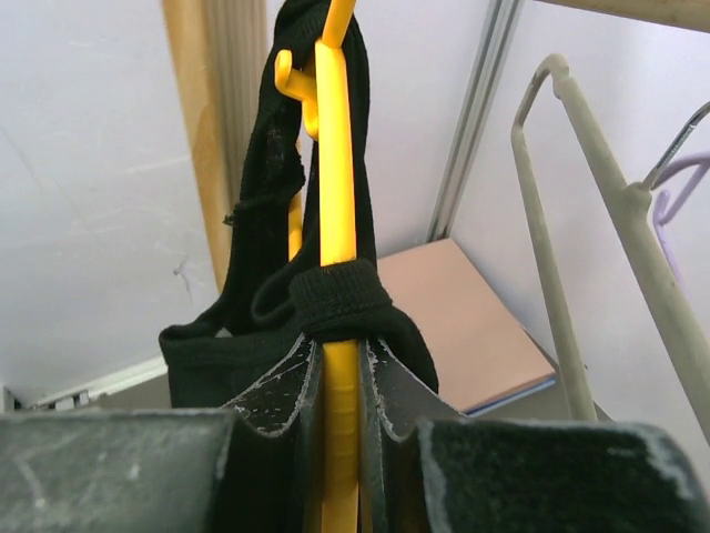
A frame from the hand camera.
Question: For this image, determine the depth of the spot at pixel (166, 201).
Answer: 52.4 cm.

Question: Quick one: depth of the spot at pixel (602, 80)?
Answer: 50.3 cm.

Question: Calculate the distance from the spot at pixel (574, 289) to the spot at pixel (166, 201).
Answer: 56.8 cm.

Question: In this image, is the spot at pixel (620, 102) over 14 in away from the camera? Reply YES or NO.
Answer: YES.

